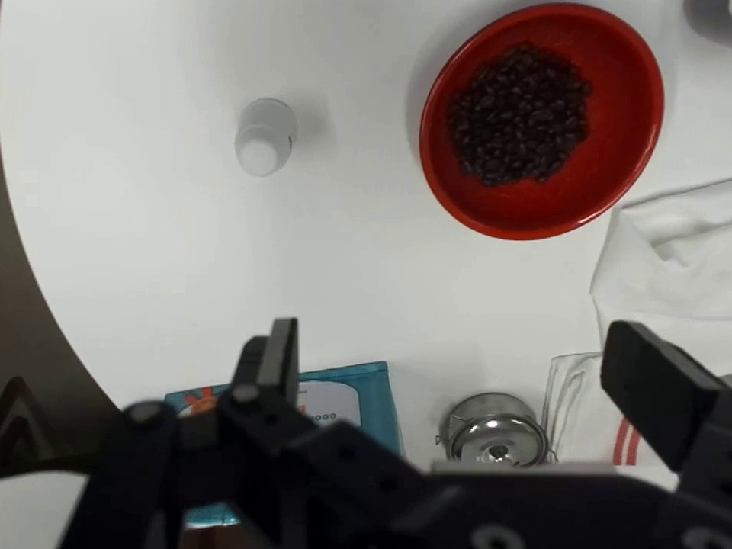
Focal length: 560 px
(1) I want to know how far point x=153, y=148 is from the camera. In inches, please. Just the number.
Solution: 17.3
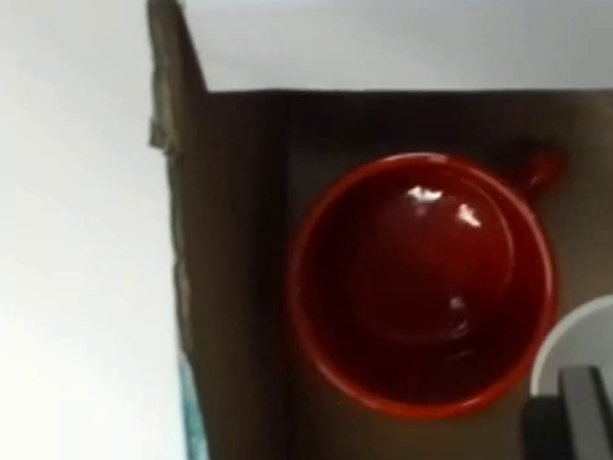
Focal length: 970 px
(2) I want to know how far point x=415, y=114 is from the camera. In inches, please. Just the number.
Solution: 15.5
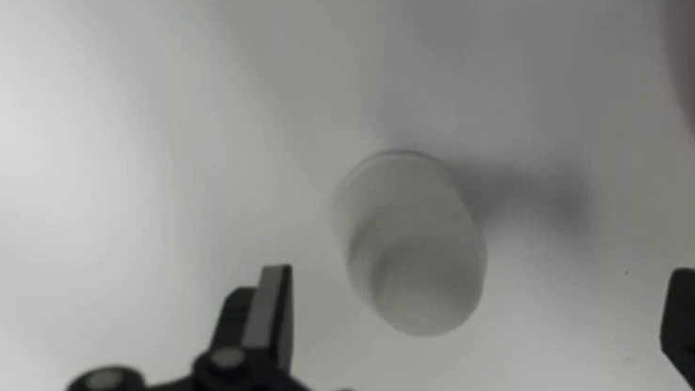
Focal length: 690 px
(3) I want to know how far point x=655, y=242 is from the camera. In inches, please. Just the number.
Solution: 9.4
